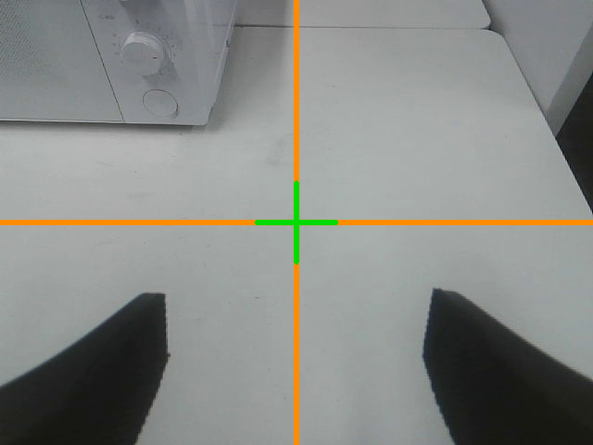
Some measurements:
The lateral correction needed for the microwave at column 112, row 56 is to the left.
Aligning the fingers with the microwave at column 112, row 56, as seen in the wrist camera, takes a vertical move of 5 cm up.
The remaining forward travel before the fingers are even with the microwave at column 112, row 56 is 38 cm.
